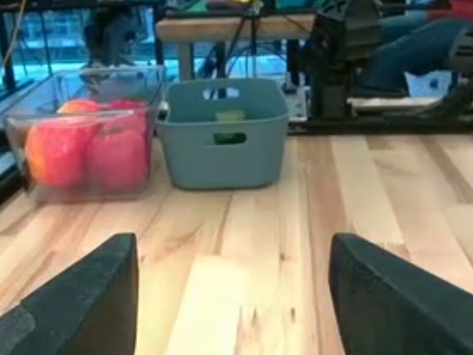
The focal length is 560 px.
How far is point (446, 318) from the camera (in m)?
0.070
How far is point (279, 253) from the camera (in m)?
0.467
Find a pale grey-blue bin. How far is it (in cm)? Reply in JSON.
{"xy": [209, 166], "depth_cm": 57.9}
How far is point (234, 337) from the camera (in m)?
0.367
